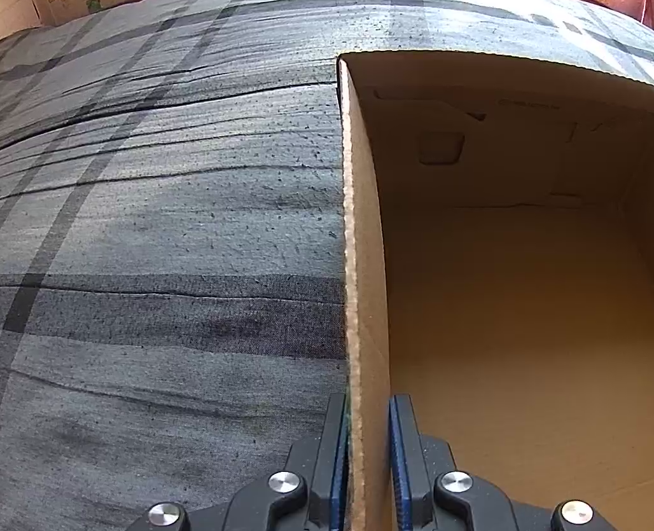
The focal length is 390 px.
What's the distance to the grey plaid bedspread located at x=118, y=222 from the camera position?
Answer: 28.6 centimeters
Between the point at x=459, y=13 and the point at x=93, y=37, what's the distance?
Answer: 73.1 centimeters
So which is further, the point at x=446, y=505 or the point at x=459, y=13?
Answer: the point at x=459, y=13
Is the point at x=93, y=37 in front of the point at x=268, y=259, as seen from the camera? Reply YES or NO.
Answer: NO
Camera distance of the point at x=227, y=231?
Answer: 26.7 centimeters
What's the camera's distance to the point at x=200, y=95?
Answer: 40.3 centimeters
